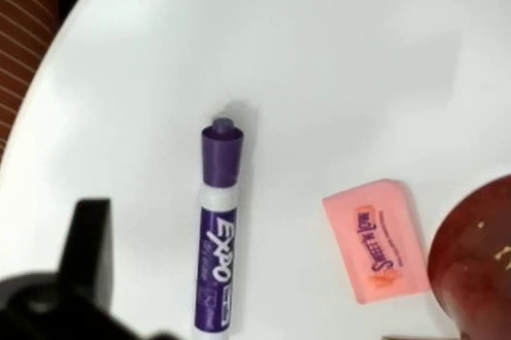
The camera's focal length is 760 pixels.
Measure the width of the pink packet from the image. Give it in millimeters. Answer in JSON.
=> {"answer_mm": 36}
